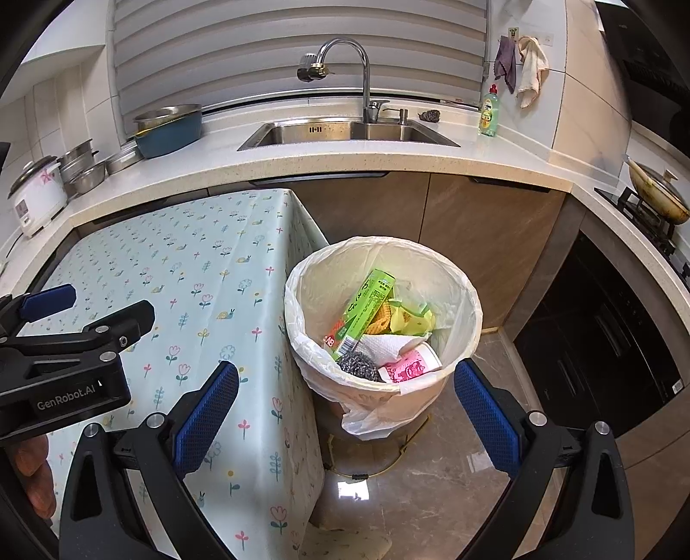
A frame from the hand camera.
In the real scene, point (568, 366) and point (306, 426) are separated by 34.6 inches, point to point.
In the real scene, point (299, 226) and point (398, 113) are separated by 27.8 inches, point to point.
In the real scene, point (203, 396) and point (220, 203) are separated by 19.8 inches, point to point.
